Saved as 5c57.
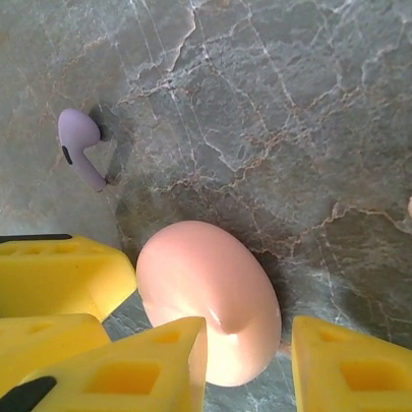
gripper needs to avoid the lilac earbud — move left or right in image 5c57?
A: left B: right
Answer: B
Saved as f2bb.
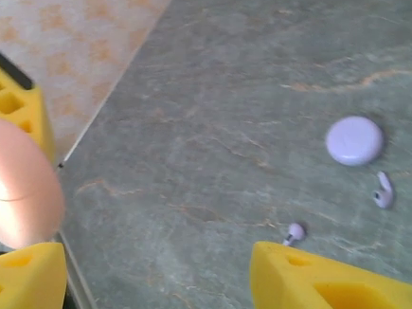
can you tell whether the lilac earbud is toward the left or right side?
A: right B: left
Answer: A
